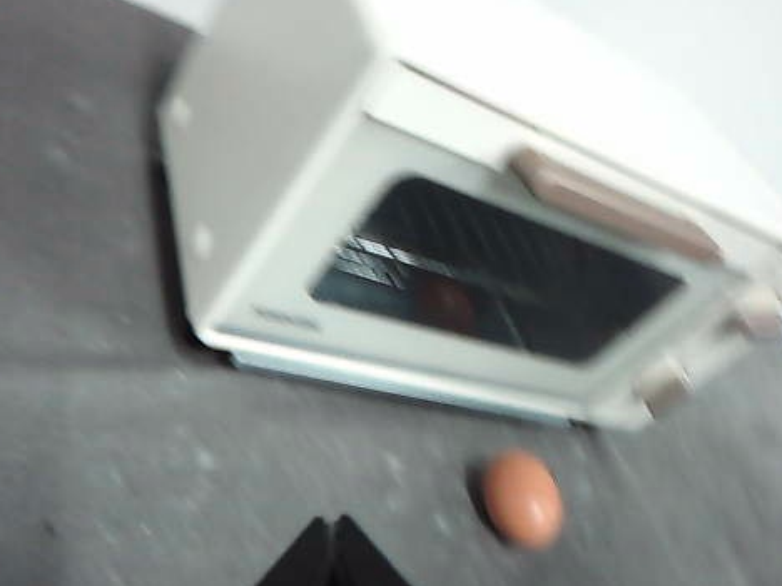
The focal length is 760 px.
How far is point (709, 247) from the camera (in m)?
0.38
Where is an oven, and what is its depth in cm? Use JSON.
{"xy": [273, 156], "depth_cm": 34.2}
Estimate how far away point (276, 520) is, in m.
0.37
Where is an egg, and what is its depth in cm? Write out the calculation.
Location: (525, 500)
Endpoints: (500, 455), (545, 547)
Apparent size = √((545 - 500)² + (547 - 455)²) = 102 px
Physical size ≈ 5.8 cm
Distance = focal length × physical size / apparent size = 760 × 5.8 / 102 = 43.2 cm
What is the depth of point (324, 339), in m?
0.41
